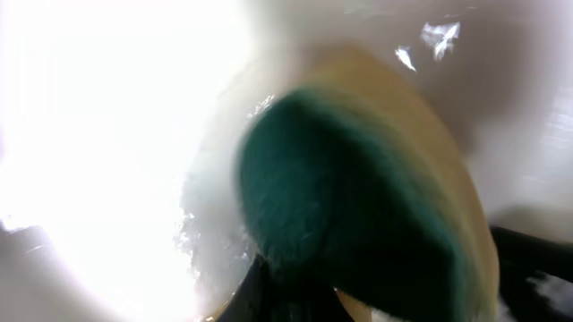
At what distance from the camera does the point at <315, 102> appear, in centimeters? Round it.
9 cm.
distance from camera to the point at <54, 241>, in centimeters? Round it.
8 cm.
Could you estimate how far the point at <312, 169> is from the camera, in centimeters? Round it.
9 cm.
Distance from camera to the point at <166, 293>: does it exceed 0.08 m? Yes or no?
Yes.
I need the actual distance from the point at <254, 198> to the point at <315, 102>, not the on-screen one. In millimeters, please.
37 mm.
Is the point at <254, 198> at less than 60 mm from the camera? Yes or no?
No.
